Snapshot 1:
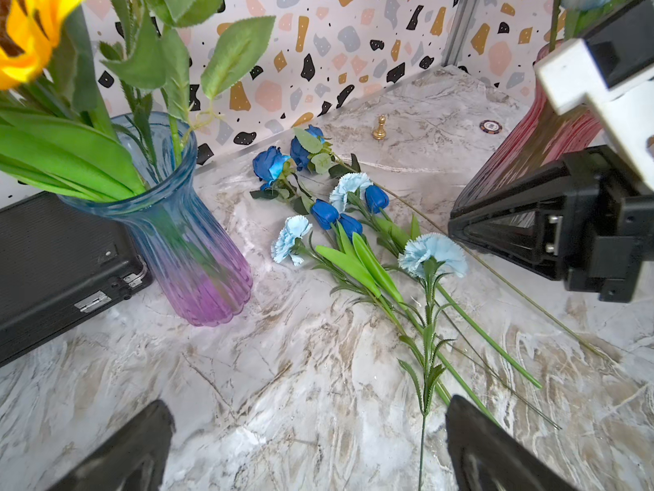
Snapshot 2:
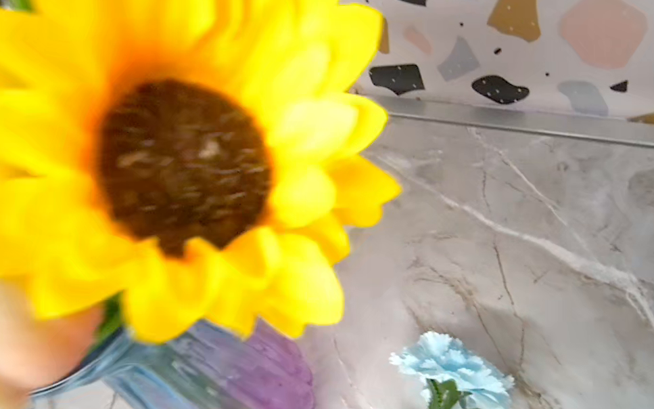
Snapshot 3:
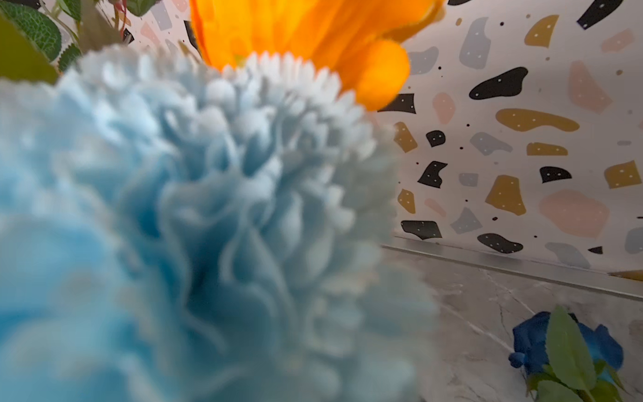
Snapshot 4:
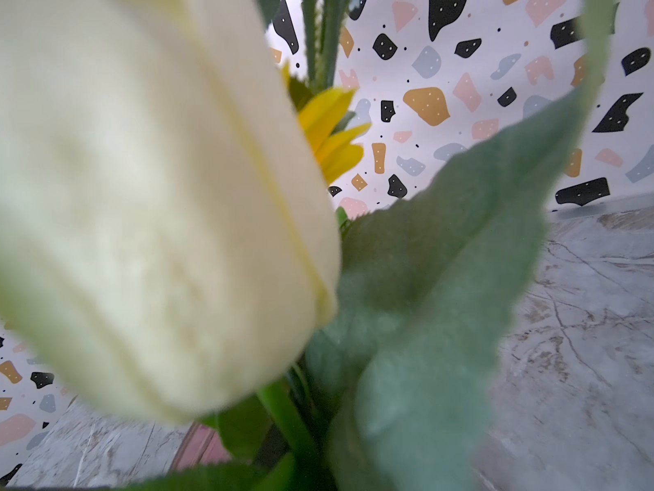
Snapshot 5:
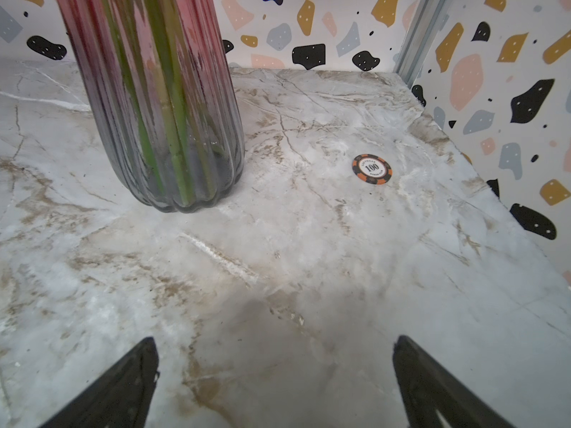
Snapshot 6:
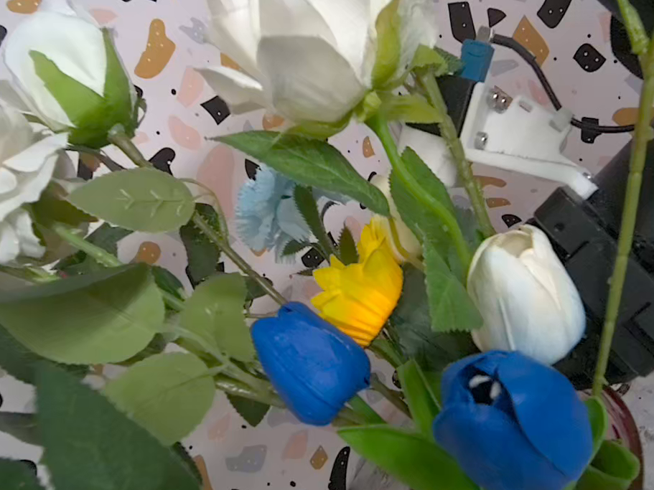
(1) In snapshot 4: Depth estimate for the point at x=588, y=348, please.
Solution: Roughly 25.0 centimetres
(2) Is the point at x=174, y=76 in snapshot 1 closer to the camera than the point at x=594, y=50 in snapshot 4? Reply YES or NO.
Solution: YES
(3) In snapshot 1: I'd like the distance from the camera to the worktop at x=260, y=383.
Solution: Roughly 31.2 centimetres
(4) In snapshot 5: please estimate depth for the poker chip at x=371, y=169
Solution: Roughly 24.6 centimetres
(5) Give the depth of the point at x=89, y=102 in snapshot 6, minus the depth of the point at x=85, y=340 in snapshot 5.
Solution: 5.8 centimetres
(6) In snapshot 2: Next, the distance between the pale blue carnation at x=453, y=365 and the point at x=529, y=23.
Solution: Roughly 27.6 centimetres
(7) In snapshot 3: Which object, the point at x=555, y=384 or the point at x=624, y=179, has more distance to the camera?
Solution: The point at x=624, y=179
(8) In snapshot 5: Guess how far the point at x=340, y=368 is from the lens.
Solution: Roughly 14.3 centimetres
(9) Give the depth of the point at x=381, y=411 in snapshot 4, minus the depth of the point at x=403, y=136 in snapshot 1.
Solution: -49.8 centimetres
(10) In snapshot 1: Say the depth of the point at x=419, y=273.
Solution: Roughly 35.1 centimetres
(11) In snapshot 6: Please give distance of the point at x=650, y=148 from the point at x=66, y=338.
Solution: Roughly 21.4 centimetres
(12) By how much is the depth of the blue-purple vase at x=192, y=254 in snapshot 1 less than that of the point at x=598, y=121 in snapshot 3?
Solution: 5.9 centimetres
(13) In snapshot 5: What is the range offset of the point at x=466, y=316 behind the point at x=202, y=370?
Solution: Roughly 3.6 centimetres
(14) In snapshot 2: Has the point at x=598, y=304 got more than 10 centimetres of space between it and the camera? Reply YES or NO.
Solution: YES
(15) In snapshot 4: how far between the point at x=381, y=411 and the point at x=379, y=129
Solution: Roughly 38.7 centimetres
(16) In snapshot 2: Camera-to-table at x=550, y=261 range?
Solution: Roughly 35.5 centimetres
